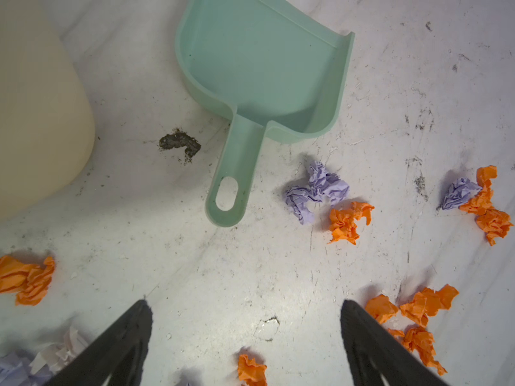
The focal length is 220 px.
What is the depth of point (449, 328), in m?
0.246
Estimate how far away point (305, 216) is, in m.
0.182
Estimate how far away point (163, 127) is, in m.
0.177
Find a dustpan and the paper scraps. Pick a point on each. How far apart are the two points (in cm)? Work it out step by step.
Dustpan: at (263, 67), depth ~ 19.9 cm
Paper scraps: at (344, 222), depth ~ 20.2 cm
Offset in the image plane ~ 15.3 cm
Depth offset = 20.2 - 19.9 = 0.3 cm
Total distance = sqrt(offset in the image plane**2 + depth offset**2) = sqrt(15.3**2 + 0.3**2) = 15.3 cm
